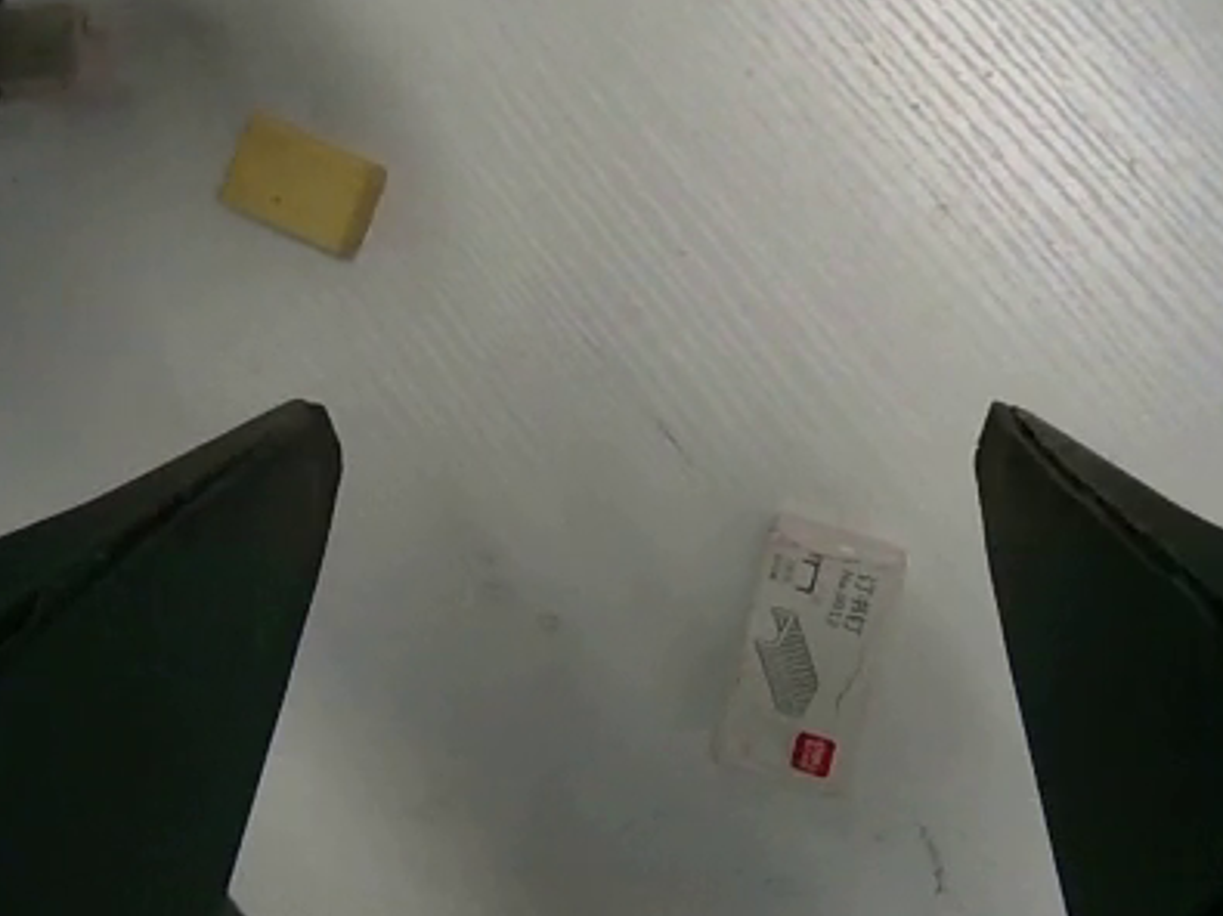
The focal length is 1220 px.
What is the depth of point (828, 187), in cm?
27.5
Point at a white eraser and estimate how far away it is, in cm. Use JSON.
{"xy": [825, 604], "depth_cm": 26.1}
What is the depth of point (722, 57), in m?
0.278
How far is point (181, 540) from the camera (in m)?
0.106
